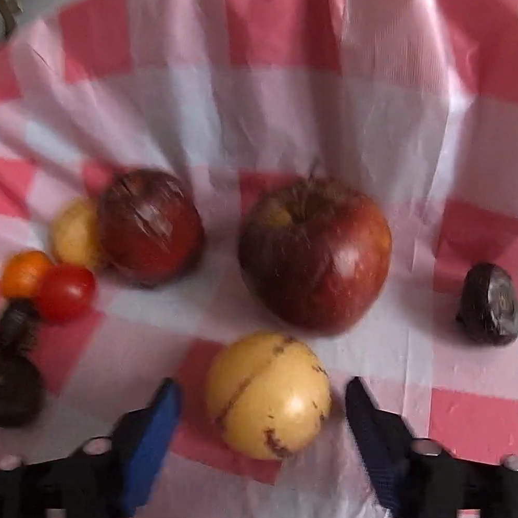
Query: What's the grasp width for the red apple?
Result: around 6.2 centimetres
Query: Estimate how far from the lens the red apple is.
Result: around 10.8 centimetres
Query: Who is nearer to the camera, the yellow striped fruit @ (268,395) or the dark passion fruit @ (490,304)?
Result: the yellow striped fruit
